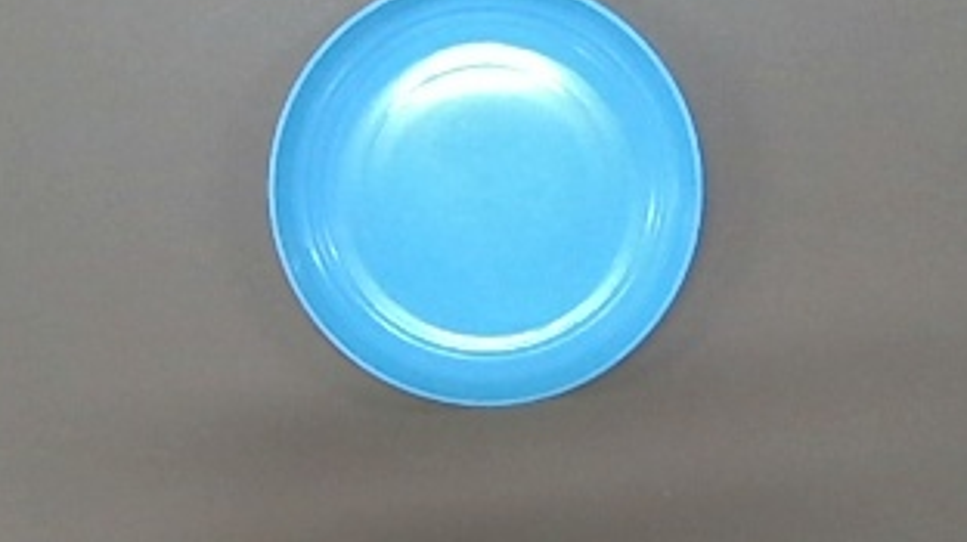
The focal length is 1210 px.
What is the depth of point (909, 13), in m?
0.554
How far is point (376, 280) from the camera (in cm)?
57.1
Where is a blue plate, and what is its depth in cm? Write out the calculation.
Pixel: (485, 159)
Edges: (271, 188), (702, 188)
Size in the image = 702 - 271 = 431 px
Actual size ≈ 19.7 cm
Depth = focal length · actual size / size in the image = 1210 · 19.7 / 431 = 55.3 cm
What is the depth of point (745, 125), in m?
0.564
